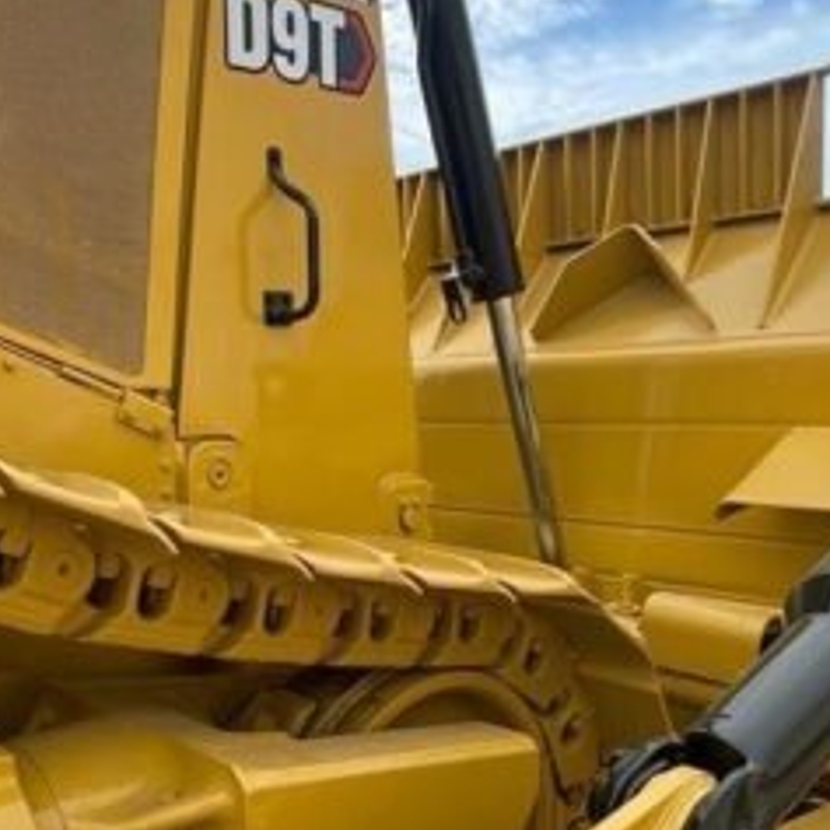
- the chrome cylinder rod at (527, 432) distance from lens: 289.3 centimeters
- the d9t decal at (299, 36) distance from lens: 256.2 centimeters
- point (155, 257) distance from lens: 244.0 centimeters
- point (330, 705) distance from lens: 228.7 centimeters
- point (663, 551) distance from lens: 321.1 centimeters
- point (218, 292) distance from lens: 250.1 centimeters
